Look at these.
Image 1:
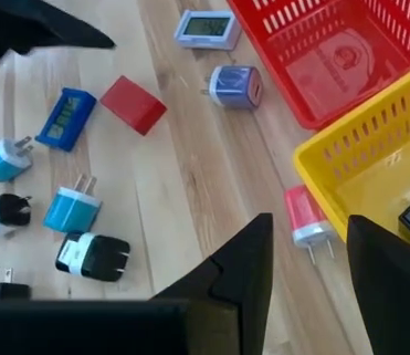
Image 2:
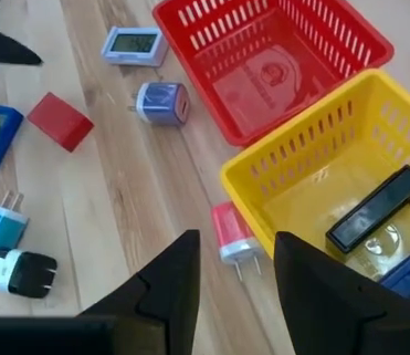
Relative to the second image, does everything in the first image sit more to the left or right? Right.
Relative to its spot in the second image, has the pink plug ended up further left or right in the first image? Right.
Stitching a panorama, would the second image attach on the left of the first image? No.
